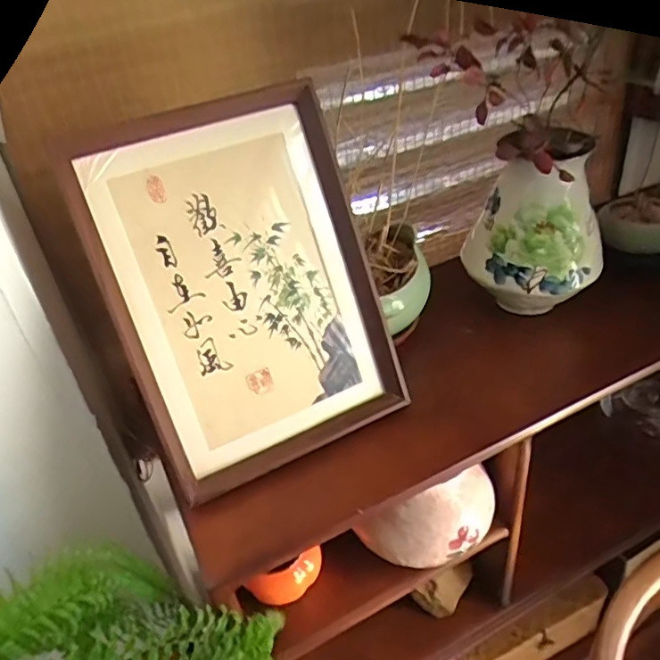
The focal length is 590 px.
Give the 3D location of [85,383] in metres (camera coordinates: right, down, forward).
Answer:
(-0.292, 0.063, 0.698)

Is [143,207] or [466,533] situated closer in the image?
[143,207]

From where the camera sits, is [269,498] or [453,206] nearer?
[269,498]

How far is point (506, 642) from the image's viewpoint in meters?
0.92

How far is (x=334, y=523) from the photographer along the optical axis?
1.596 feet

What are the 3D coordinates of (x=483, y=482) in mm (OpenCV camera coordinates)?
(154, 153, 584)

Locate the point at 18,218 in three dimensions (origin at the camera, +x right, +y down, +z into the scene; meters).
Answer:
(-0.332, -0.118, 0.622)

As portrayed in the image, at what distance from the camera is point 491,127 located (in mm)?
810

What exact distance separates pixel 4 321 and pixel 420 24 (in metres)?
0.52

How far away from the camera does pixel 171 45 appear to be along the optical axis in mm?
596

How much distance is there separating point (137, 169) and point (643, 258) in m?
0.57

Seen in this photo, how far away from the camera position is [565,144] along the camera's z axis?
0.54 m

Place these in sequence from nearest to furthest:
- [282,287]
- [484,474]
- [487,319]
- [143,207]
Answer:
[143,207] < [282,287] < [484,474] < [487,319]

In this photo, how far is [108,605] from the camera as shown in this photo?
44.9 cm

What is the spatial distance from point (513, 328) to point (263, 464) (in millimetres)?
343

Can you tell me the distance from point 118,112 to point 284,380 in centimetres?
33.0

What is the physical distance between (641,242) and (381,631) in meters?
0.56

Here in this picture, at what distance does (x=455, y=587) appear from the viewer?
728 mm

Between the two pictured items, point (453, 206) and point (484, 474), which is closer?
point (484, 474)

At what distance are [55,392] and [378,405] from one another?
0.30 metres

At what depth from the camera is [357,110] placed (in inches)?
30.68

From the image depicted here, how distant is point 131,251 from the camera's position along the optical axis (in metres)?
0.49

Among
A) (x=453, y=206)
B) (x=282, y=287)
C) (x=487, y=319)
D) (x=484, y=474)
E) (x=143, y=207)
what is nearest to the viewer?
(x=143, y=207)
